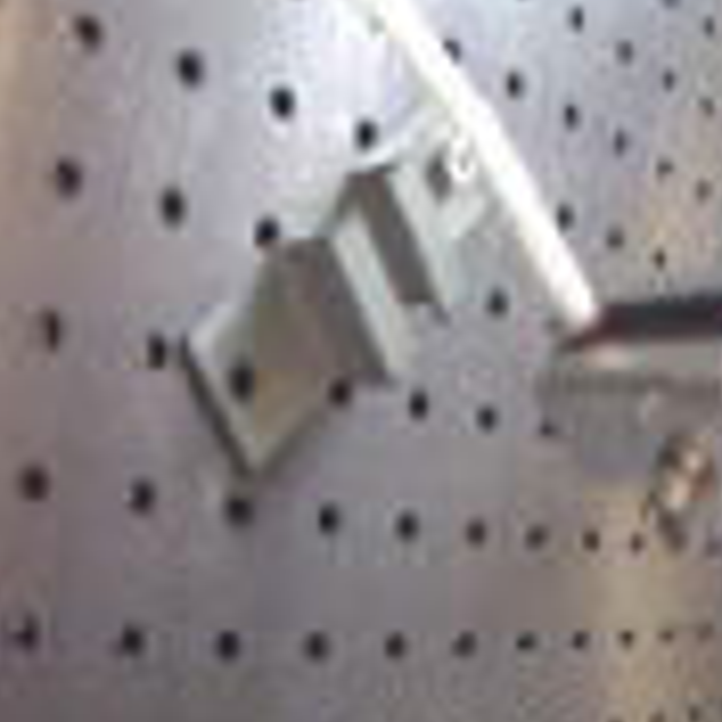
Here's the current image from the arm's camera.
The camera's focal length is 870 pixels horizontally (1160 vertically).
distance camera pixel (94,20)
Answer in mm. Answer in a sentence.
Relative to the camera, pixel (94,20) sits at a depth of 181 millimetres.
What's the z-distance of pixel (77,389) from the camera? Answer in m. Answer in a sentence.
The distance from the camera to pixel (77,389) is 0.179 metres.
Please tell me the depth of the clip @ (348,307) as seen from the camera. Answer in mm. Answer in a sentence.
The depth of the clip @ (348,307) is 189 millimetres.
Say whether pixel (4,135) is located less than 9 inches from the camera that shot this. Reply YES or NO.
YES
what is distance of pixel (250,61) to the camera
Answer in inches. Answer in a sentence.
Relative to the camera, pixel (250,61) sits at a depth of 7.9 inches.
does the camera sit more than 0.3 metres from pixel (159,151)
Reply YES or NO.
NO
